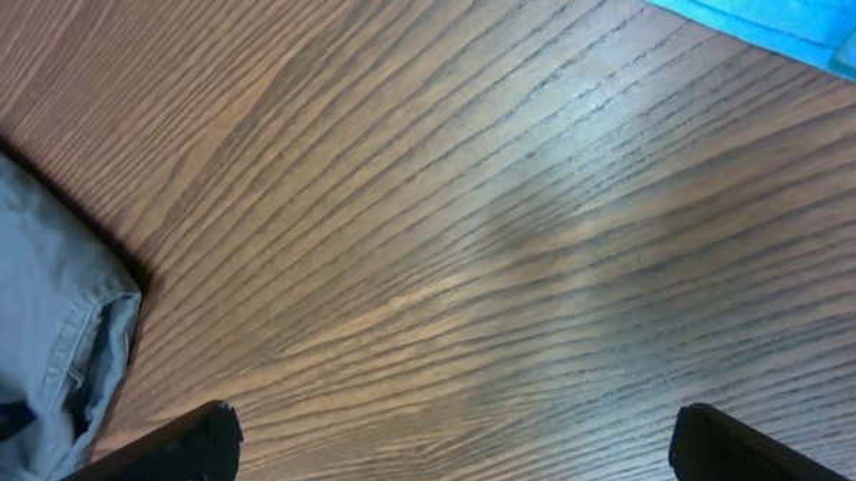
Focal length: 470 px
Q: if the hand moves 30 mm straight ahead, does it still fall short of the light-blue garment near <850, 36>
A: Yes.
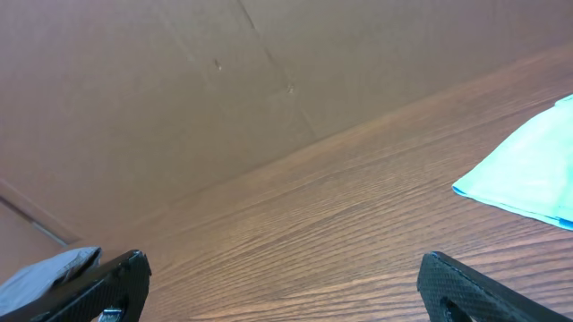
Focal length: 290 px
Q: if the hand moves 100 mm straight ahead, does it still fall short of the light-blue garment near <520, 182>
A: Yes.
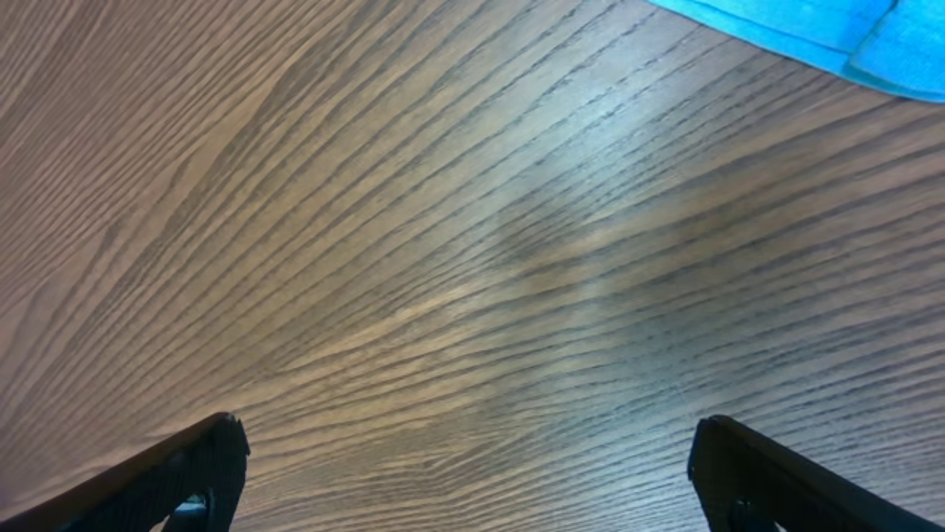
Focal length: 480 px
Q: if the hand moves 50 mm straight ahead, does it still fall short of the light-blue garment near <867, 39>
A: Yes.
